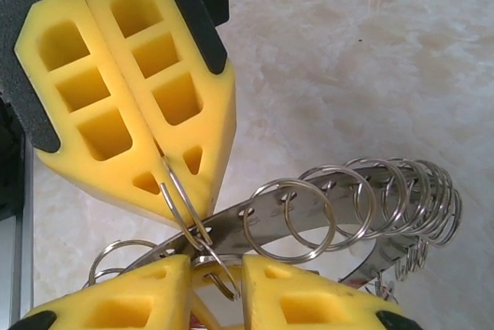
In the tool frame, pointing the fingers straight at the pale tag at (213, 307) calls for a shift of 1 millimeter left and 26 millimeters down.
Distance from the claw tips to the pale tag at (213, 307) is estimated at 28 millimeters.
